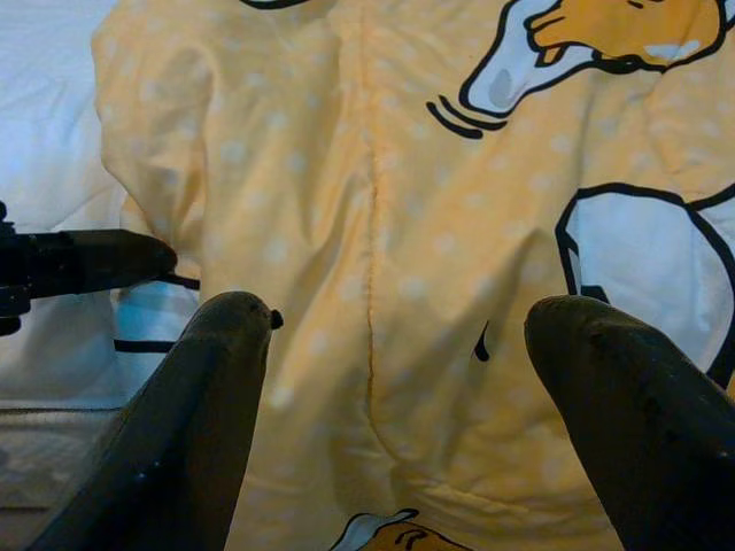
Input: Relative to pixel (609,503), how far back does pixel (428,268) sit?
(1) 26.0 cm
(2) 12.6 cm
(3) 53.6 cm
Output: 2
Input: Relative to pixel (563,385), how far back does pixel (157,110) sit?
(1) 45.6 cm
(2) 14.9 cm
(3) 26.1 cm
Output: 2
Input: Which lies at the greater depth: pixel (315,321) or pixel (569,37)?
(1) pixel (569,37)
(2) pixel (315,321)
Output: 1
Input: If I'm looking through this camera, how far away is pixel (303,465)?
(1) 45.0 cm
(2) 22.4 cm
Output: 2
